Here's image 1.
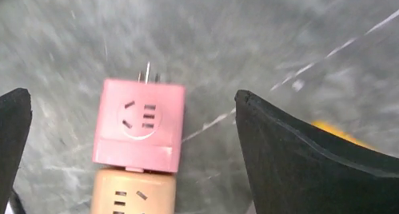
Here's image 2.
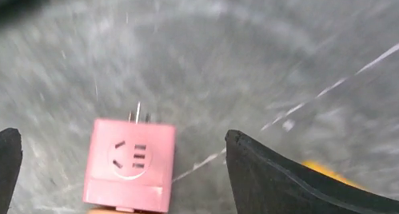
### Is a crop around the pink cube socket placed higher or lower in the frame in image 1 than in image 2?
Higher.

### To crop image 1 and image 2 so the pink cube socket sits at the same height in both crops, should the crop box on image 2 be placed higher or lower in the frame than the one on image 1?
Lower.

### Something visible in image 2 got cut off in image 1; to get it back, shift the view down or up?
Up.

